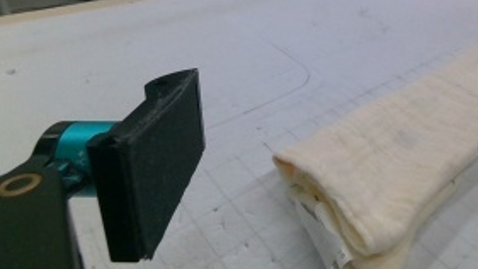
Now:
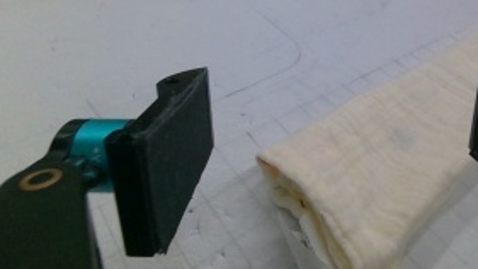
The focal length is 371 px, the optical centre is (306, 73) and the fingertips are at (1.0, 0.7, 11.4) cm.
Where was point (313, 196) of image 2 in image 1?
[326, 184]
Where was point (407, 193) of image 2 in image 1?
[413, 183]
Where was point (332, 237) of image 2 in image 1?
[344, 218]
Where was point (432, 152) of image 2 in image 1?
[435, 148]
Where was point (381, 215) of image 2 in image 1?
[390, 203]
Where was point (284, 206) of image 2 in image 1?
[300, 201]
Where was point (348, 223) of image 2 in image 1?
[358, 206]
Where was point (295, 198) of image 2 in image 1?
[309, 193]
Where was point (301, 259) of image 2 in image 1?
[318, 240]
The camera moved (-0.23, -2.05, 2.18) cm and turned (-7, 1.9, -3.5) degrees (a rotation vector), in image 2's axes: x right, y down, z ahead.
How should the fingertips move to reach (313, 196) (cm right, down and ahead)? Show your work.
In image 1: (326, 184)
Lens distortion: small
Corrected for the turn = (326, 184) rotated by (7, -1.9, 3.5) degrees = (308, 137)
Shift in y = 137 - 196 = -59 px
Pixels from centre = 137 - 73 = 64 px
Depth = (focal length * move down - pixels from centre * move ahead) / shift = (371 * (-2.05) - 64 * 2.18) / (-59) = (-760.55 - 139.52) / (-59) = -900.07 / (-59) = 15.3 cm
Right of the camera = (x - centre x) * depth / focal length = (313 - 306) * 15.3 / 371 = 0.3 cm
Down from the camera = (y - centre y) * depth / focal length = (196 - 73) * 15.3 / 371 = 5.1 cm
Offset = (right, down, depth) - fingertips = (0.3, 5.1, 15.3) - (1.0, 0.7, 11.4) = (-0.7, 4.4, 3.9) cm
Between the fingers? no
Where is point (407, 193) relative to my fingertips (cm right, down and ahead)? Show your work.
In image 1: (413, 183)
Lens distortion: small
Corrected for the turn = (413, 183) rotated by (7, -1.9, 3.5) degrees = (392, 140)
Shift in y = 140 - 193 = -53 px
Pixels from centre = 140 - 73 = 67 px
Depth = (focal length * move down - pixels from centre * move ahead) / shift = (371 * (-2.05) - 67 * 2.18) / (-53) = (-760.55 - 146.06) / (-53) = -906.61 / (-53) = 17.1 cm
Right of the camera = (x - centre x) * depth / focal length = (407 - 306) * 17.1 / 371 = 4.7 cm
Down from the camera = (y - centre y) * depth / focal length = (193 - 73) * 17.1 / 371 = 5.5 cm
Offset = (right, down, depth) - fingertips = (4.7, 5.5, 17.1) - (1.0, 0.7, 11.4) = (3.7, 4.8, 5.7) cm
Between the fingers? no
